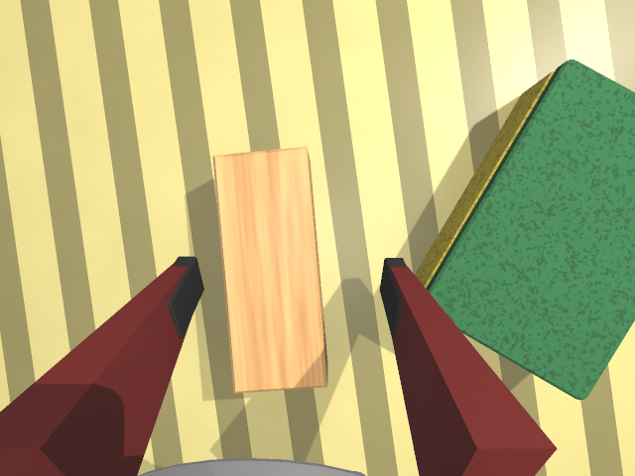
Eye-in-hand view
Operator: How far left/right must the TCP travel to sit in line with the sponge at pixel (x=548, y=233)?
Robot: 10.1 centimeters to the right.
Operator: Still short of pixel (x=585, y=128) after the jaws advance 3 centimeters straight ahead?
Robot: Nope.
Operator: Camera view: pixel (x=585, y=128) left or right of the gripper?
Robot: Right.
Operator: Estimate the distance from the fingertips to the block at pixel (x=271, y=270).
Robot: 1.2 centimeters.
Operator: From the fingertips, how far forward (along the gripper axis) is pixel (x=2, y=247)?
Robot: 2.6 centimeters.
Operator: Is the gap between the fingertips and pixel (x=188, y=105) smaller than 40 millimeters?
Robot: Nope.
